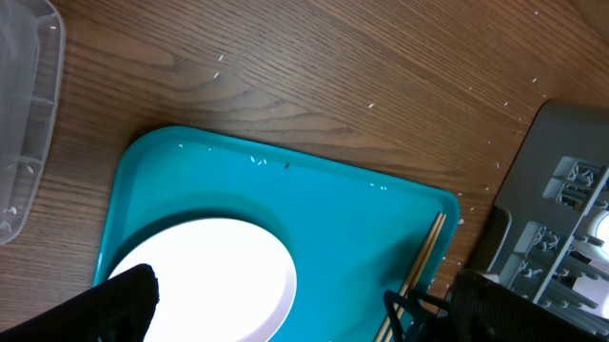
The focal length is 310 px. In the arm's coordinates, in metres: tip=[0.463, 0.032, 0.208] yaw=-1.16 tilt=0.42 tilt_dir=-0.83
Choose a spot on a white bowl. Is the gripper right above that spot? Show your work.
White bowl: pixel (221, 261)
Where the gripper would land: (215, 142)
Gap right in the image ≈ -0.004 m
Gap up in the image ≈ -0.120 m
Image right, in the arm's axes = (cos(yaw), sin(yaw)) = (cos(-1.16), sin(-1.16)) = (0.399, -0.917)
Image up, in the arm's axes = (-sin(yaw), cos(yaw)) = (0.917, 0.399)
Move = gap right × image right + gap up × image up = -0.004 × (0.399, -0.917) + (-0.120) × (0.917, 0.399) = (-0.112, -0.044) m
New position = tip + move = (0.463, 0.032) + (-0.112, -0.044) = (0.351, -0.012) m
Length of the move = √((-0.112)² + (-0.044)²) = 0.120 m
Lined up (within 0.02 m)? 0.120 ≥ 0.02, so no
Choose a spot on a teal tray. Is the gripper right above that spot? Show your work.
Teal tray: pixel (349, 215)
Where the gripper would land: (215, 142)
Gap right in the image ≈ 0.145 m
Gap up in the image ≈ -0.100 m
Image right, in the arm's axes = (cos(yaw), sin(yaw)) = (cos(-1.16), sin(-1.16)) = (0.399, -0.917)
Image up, in the arm's axes = (-sin(yaw), cos(yaw)) = (0.917, 0.399)
Move = gap right × image right + gap up × image up = 0.145 × (0.399, -0.917) + (-0.100) × (0.917, 0.399) = (-0.034, -0.173) m
New position = tip + move = (0.463, 0.032) + (-0.034, -0.173) = (0.429, -0.141) m
Length of the move = √((-0.034)² + (-0.173)²) = 0.176 m
Lined up (within 0.02 m)? 0.176 ≥ 0.02, so no
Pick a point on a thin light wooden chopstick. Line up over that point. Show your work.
Thin light wooden chopstick: pixel (439, 222)
Where the gripper would land: (215, 142)
Gap right in the image ≈ 0.286 m
Gap up in the image ≈ -0.137 m
Image right, in the arm's axes = (cos(yaw), sin(yaw)) = (cos(-1.16), sin(-1.16)) = (0.399, -0.917)
Image up, in the arm's axes = (-sin(yaw), cos(yaw)) = (0.917, 0.399)
Move = gap right × image right + gap up × image up = 0.286 × (0.399, -0.917) + (-0.137) × (0.917, 0.399) = (-0.012, -0.317) m
New position = tip + move = (0.463, 0.032) + (-0.012, -0.317) = (0.451, -0.285) m
Length of the move = √((-0.012)² + (-0.317)²) = 0.317 m
Lined up before moving (within 0.02 m)? 0.317 ≥ 0.02, so no
